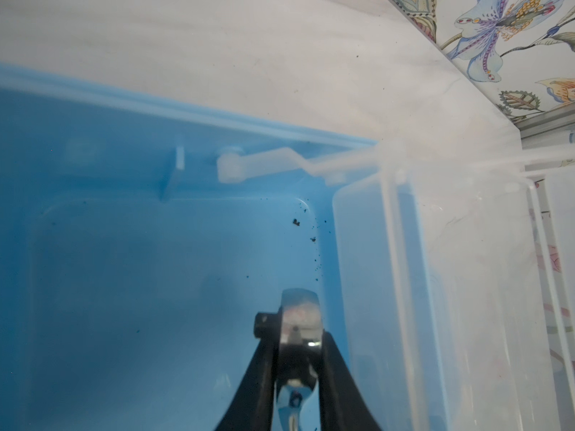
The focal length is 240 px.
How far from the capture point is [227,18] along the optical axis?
0.508 ft

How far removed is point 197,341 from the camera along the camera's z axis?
0.398ft

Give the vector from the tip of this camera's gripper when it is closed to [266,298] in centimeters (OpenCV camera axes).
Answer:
(-1.5, -0.4, 4.5)

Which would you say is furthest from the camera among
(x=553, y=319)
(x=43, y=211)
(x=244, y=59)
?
(x=553, y=319)

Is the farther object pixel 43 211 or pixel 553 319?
pixel 553 319

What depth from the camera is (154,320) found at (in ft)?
0.372

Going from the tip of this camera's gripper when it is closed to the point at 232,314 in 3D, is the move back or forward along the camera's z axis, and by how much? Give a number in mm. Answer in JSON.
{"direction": "forward", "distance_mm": 36}

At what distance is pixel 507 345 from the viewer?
0.991 feet

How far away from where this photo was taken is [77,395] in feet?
0.325

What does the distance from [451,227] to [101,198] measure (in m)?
0.311

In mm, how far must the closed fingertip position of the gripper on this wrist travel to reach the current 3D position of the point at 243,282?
51

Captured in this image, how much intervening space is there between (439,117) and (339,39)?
16.4cm

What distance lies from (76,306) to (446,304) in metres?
0.288

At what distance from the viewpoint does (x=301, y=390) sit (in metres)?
0.079

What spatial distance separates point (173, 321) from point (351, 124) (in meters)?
0.182

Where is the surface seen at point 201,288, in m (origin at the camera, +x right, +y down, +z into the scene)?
(-0.043, 0.034, 0.125)

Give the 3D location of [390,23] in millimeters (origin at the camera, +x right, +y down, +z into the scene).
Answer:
(115, -199, 257)

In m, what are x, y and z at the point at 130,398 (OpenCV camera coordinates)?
(-0.065, 0.071, 0.106)

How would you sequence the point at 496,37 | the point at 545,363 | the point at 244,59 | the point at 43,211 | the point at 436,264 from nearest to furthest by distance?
the point at 43,211
the point at 244,59
the point at 436,264
the point at 496,37
the point at 545,363

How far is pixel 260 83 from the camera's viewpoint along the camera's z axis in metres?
0.161

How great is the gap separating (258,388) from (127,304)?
0.075 m

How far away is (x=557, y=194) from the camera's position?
0.448 meters

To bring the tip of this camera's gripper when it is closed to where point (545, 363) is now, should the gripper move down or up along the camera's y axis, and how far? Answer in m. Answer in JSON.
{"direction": "down", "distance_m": 0.165}

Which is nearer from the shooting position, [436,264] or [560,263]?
[436,264]

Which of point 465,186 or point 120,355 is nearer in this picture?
point 120,355

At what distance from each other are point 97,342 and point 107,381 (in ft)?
0.051

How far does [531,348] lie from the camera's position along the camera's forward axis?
13.44 inches
